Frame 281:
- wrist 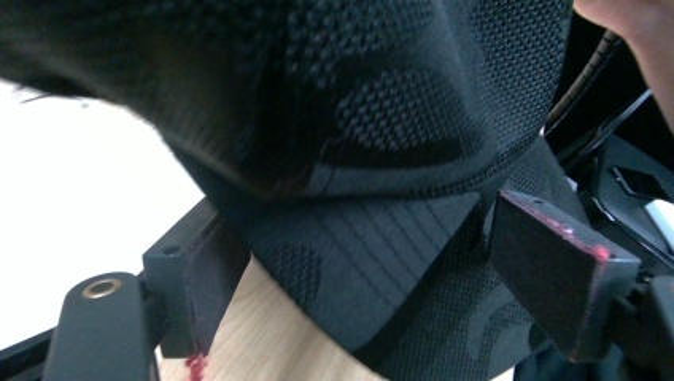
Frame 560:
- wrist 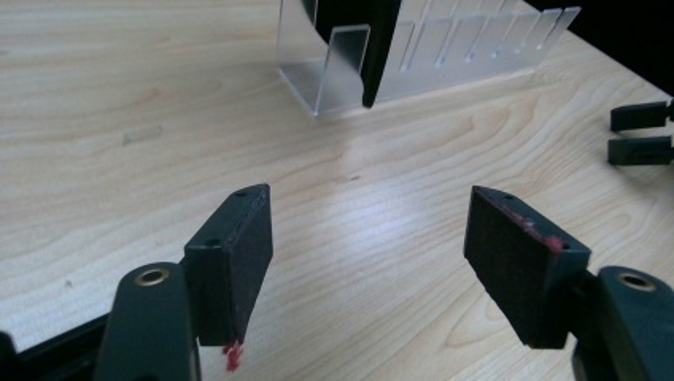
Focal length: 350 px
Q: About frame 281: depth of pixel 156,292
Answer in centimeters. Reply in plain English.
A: About 6.7 centimetres from the camera.
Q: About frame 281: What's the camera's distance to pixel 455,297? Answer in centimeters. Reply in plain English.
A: Around 13.2 centimetres.
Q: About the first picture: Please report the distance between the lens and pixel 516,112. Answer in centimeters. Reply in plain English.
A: Estimated at 11.2 centimetres.
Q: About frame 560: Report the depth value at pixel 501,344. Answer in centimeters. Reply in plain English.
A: Pixel 501,344 sits about 20.6 centimetres away.
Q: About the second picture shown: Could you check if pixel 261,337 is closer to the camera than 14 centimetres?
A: no
